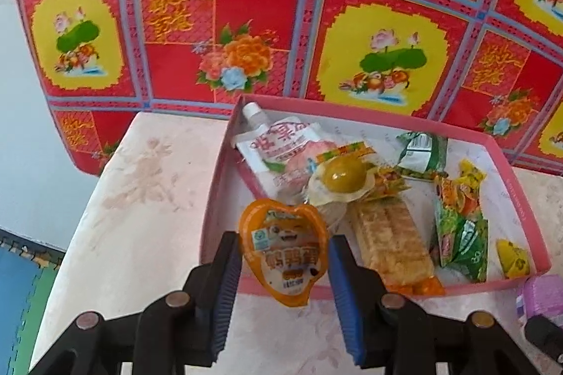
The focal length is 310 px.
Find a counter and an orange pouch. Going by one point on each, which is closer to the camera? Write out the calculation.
Counter: at (155, 182), depth ~ 23.0 cm
Orange pouch: at (285, 251), depth ~ 11.8 cm
Compare the depths: 11.8 < 23.0
Closer: orange pouch
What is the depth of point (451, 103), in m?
0.270
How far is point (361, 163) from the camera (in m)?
0.192
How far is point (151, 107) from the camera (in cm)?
29.2
